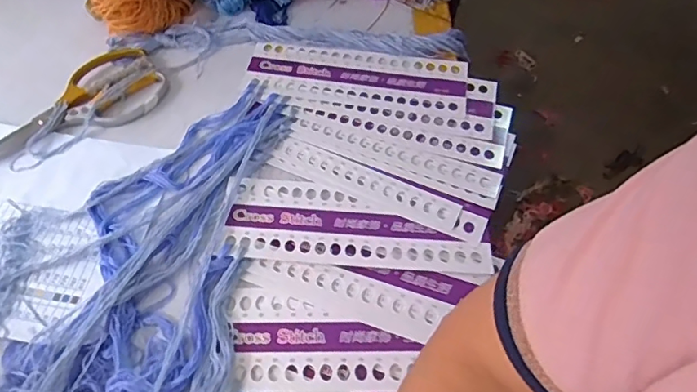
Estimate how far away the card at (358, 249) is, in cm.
46.3
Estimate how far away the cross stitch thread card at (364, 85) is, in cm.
57.5
